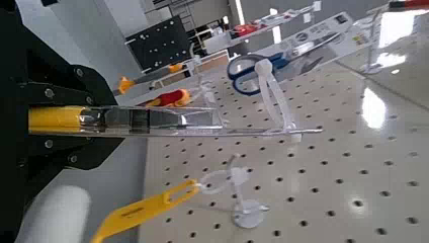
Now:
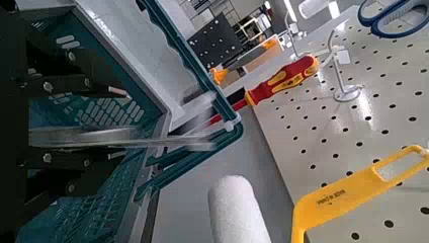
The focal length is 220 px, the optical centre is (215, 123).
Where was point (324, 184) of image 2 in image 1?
hidden
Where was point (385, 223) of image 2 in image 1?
[192, 234]
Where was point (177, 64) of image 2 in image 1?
[121, 53]
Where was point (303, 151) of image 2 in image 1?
[167, 169]
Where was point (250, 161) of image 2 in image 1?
[132, 171]
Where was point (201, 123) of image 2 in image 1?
hidden
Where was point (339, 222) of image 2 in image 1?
[164, 232]
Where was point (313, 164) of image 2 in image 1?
[168, 181]
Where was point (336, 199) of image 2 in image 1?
[134, 215]
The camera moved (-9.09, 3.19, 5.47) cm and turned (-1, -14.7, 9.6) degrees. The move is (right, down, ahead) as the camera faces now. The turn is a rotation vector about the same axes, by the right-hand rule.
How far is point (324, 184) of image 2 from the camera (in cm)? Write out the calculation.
Match in image 1: hidden, so can't triangulate
Depth by eye ≈ 24.5 cm
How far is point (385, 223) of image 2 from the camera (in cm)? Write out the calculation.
Match in image 1: (192, 234)
Lens distortion: small
Without the rotation = (192, 234) rotated by (1, 14.7, -9.6) degrees = (267, 229)
Parallax in x = 267 - 385 = -118 px
Pixels from centre = 267 - 215 = 52 px
Depth = (focal length * move right - pixels from centre * move ahead) / parallax = (220 * (-9.09) - 52 * 5.47) / (-118) = (-1999.8 - 284.44) / (-118) = -2284.24 / (-118) = 19.4 cm
